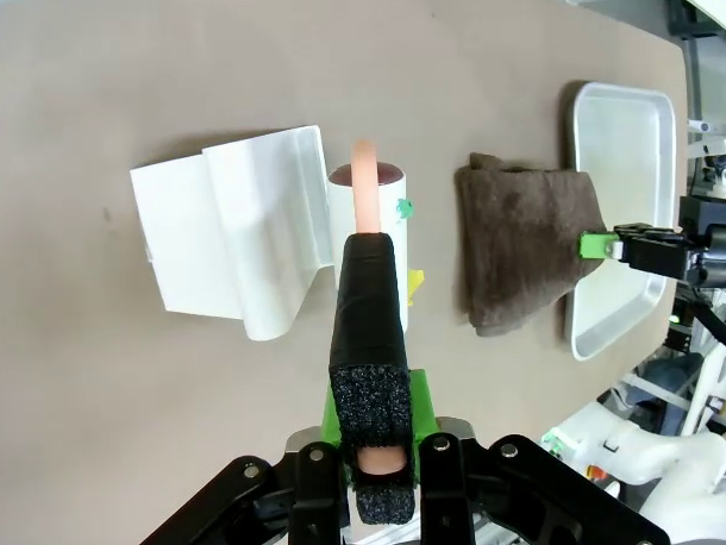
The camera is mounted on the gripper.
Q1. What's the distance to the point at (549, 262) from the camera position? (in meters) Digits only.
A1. 0.370

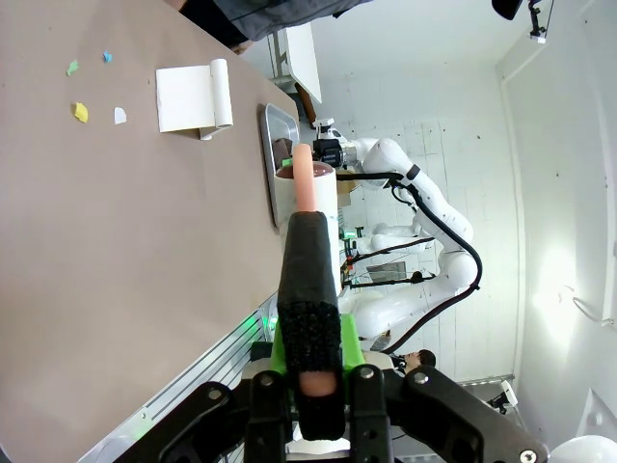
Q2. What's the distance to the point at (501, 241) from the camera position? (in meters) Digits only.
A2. 3.761

